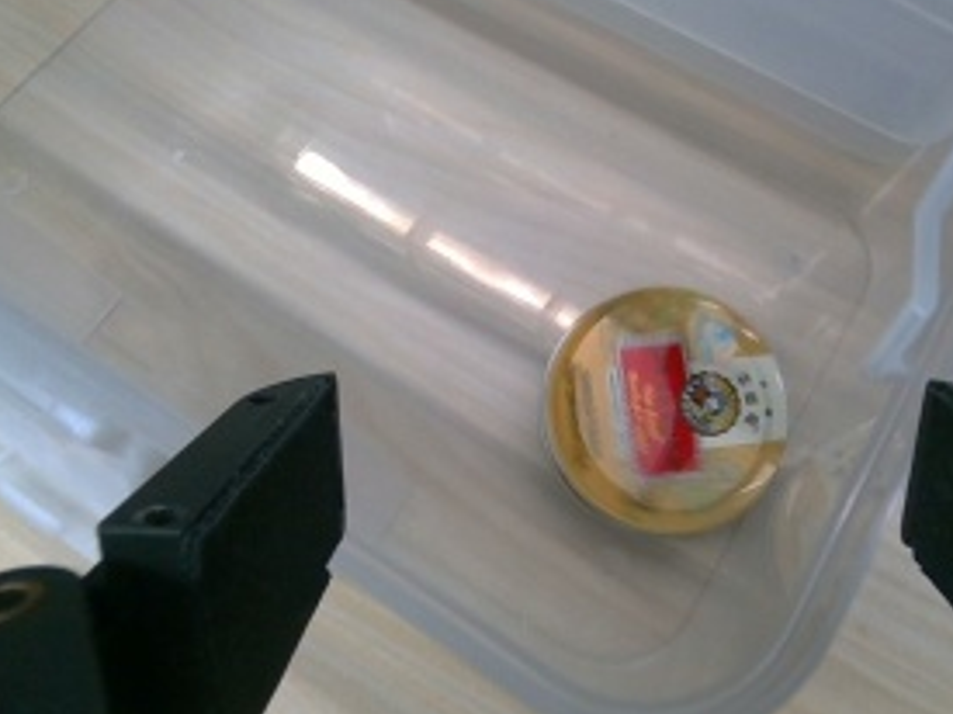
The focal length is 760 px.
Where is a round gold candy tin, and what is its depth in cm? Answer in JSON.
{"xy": [667, 393], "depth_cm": 21.8}
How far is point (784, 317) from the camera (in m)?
0.25
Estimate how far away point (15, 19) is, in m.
0.30
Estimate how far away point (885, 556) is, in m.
0.23
